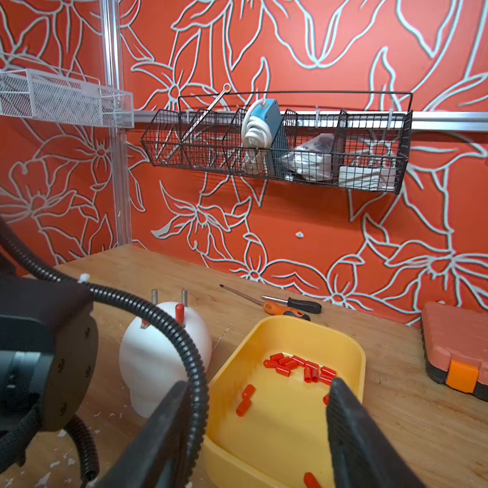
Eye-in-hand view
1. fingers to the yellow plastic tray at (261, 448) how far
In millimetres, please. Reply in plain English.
About 288 mm straight-line.
